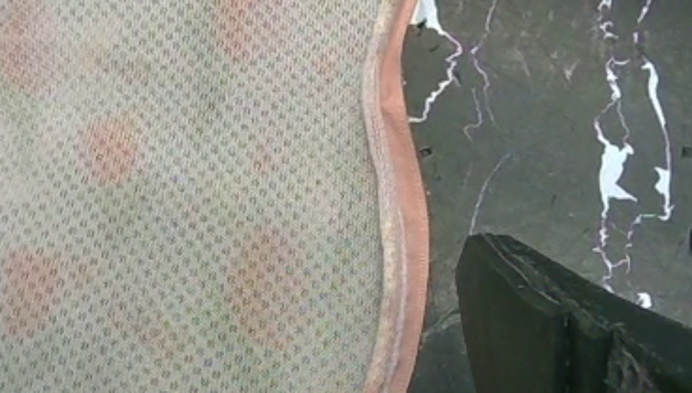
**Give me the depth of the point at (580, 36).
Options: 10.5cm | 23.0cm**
23.0cm

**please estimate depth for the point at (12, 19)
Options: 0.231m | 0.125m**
0.231m

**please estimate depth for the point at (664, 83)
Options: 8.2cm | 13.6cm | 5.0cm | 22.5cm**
22.5cm

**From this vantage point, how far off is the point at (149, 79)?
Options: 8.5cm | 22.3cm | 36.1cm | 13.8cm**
22.3cm

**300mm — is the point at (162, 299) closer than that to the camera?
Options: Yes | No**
Yes

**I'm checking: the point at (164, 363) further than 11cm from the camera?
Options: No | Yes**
Yes

